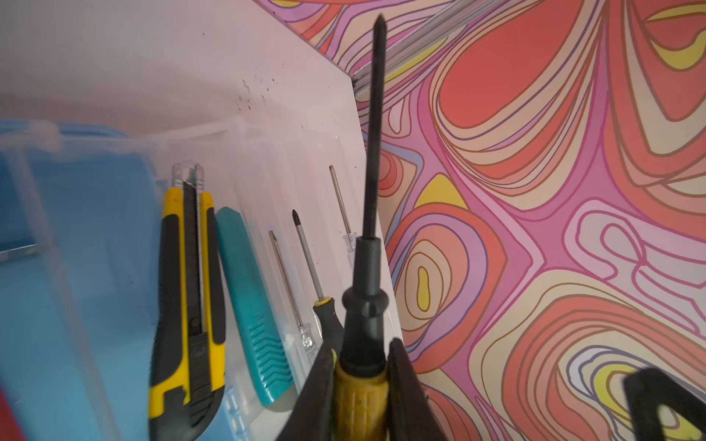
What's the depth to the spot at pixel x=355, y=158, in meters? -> Approx. 0.542 meters
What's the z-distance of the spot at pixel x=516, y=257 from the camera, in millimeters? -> Approx. 467 millimeters
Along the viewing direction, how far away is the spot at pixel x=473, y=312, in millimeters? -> Approx. 511 millimeters
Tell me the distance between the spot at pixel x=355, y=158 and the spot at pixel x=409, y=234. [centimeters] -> Approx. 21.2 centimeters
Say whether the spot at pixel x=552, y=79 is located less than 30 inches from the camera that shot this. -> Yes
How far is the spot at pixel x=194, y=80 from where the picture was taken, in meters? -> Approx. 0.283 meters
